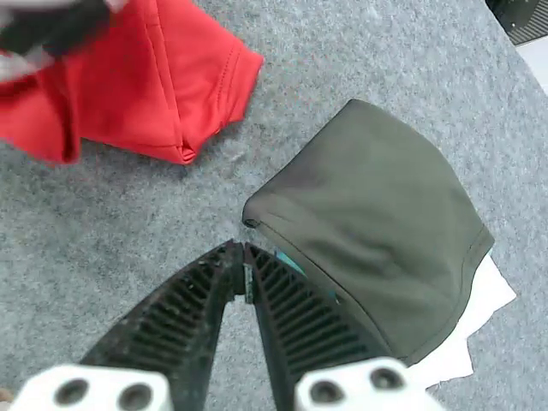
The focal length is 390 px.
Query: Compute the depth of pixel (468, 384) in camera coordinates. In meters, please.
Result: 0.373m
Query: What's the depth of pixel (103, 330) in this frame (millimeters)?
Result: 265mm
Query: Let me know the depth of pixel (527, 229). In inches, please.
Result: 15.7in
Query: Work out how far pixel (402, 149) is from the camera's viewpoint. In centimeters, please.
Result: 29.3cm
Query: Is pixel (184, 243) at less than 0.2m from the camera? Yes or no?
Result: no
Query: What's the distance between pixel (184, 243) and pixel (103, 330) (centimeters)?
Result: 7.9cm
